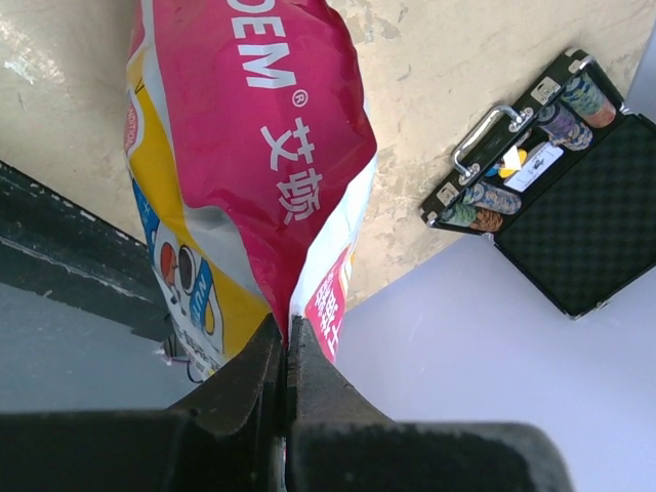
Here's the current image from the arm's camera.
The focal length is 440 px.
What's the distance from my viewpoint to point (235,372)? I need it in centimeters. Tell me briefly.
In camera coordinates, point (235,372) has a depth of 9.1 centimetres.
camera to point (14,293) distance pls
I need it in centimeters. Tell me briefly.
In this image, the depth of point (14,293) is roughly 43.0 centimetres.
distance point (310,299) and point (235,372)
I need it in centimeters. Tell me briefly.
In the real scene, point (310,299) and point (235,372) are separated by 5.5 centimetres, point to point.
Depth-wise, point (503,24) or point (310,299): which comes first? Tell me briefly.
Checking point (503,24) against point (310,299), the one with less depth is point (310,299).
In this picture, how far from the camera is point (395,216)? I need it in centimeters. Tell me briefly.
Looking through the camera, point (395,216) is about 69.3 centimetres away.
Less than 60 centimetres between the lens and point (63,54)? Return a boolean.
true
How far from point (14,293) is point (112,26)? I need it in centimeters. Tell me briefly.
The direct distance between point (112,26) and point (14,293) works out to 29.2 centimetres.
